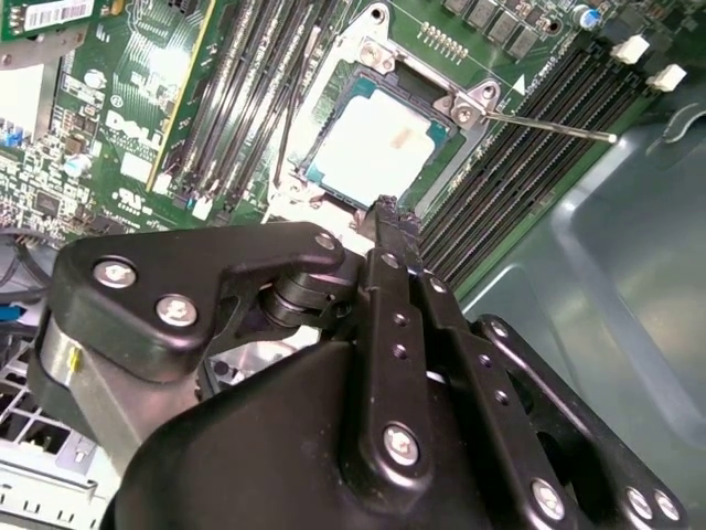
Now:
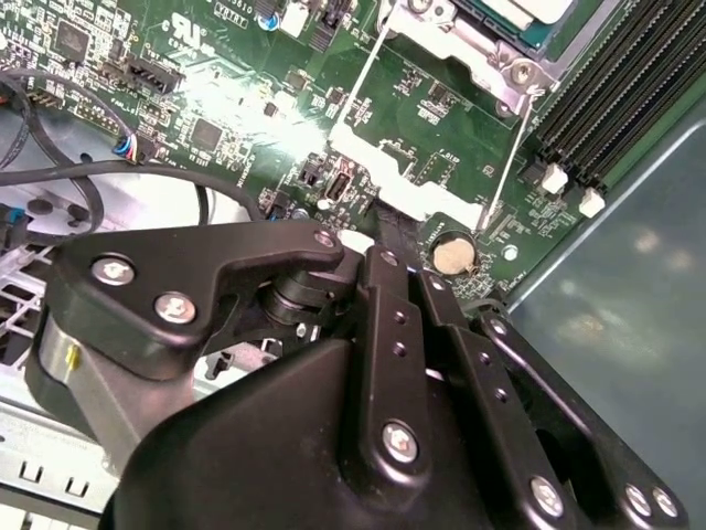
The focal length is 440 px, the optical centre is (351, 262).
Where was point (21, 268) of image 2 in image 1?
[18, 357]
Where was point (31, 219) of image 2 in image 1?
[24, 310]
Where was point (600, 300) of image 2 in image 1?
hidden
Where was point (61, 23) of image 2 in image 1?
[39, 193]
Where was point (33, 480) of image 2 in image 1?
[33, 512]
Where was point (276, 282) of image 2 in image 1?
on the gripper
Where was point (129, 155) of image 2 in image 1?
hidden
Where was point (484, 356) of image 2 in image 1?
on the gripper
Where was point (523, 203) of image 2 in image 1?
hidden
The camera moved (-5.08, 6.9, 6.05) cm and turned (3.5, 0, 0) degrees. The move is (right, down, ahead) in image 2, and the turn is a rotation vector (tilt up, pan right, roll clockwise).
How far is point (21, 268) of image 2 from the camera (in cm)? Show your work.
Match in image 1: (18, 357)
Lens distortion: small
Corrected for the turn = (18, 357) rotated by (-3.5, 0, 0) degrees = (13, 386)
Shift in y = 386 - 268 = 118 px
Pixels from centre = 386 - 262 = 124 px
Depth = (focal length * move down - pixels from centre * move ahead) / shift = (440 * 6.9 - 124 * 6.05) / 118 = (3036 - 750.2) / 118 = 2285.8 / 118 = 19.4 cm
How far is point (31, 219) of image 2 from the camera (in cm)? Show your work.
Match in image 1: (24, 310)
Lens distortion: small
Corrected for the turn = (24, 310) rotated by (-3.5, 0, 0) degrees = (21, 337)
Shift in y = 337 - 219 = 118 px
Pixels from centre = 337 - 262 = 75 px
Depth = (focal length * move down - pixels from centre * move ahead) / shift = (440 * 6.9 - 75 * 6.05) / 118 = (3036 - 453.75) / 118 = 2582.25 / 118 = 21.9 cm
